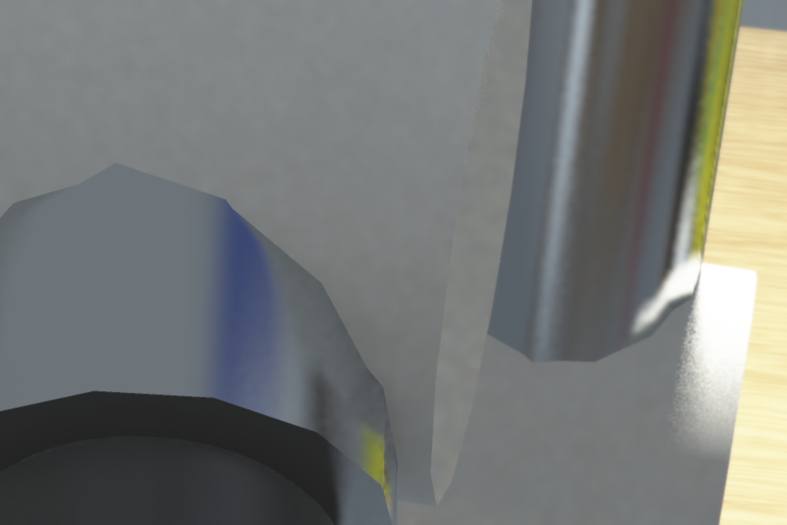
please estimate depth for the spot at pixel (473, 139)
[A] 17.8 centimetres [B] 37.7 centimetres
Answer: B
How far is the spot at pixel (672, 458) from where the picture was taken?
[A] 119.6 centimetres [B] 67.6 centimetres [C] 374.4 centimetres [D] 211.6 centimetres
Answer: B
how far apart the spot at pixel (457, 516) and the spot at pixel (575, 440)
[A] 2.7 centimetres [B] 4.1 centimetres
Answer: B
